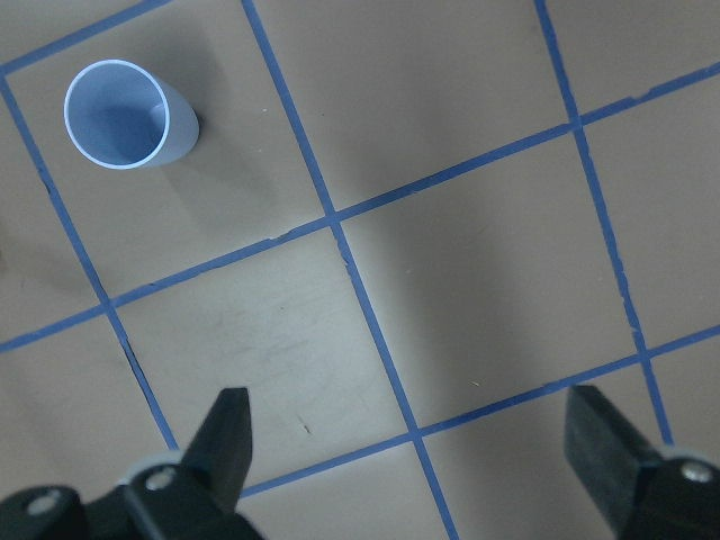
- how far is the cup at x=131, y=116 away from the gripper tips
A) 42.3cm
B) 12.3cm
C) 22.8cm
D) 6.6cm
- A) 42.3cm
